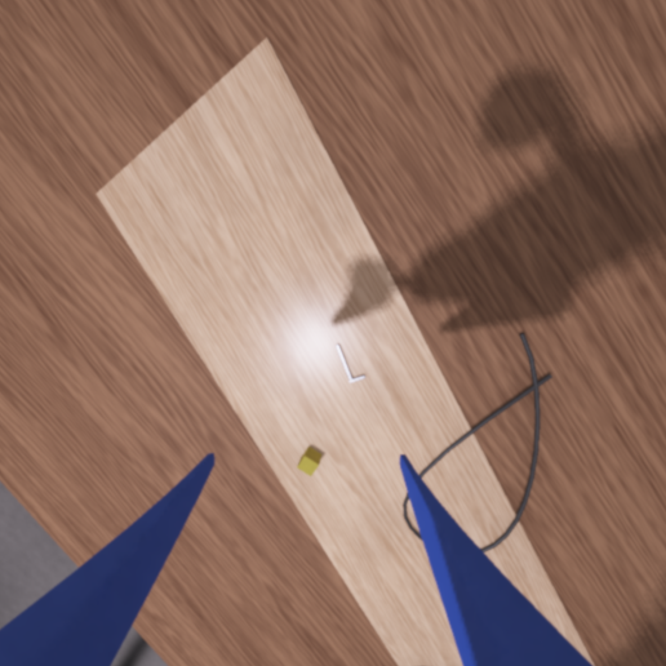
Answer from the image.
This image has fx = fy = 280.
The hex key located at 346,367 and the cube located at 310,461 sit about 4 in from each other.
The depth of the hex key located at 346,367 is 10 in.
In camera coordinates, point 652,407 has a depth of 9 in.
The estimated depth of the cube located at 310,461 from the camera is 11 in.
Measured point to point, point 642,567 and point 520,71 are 17 in apart.
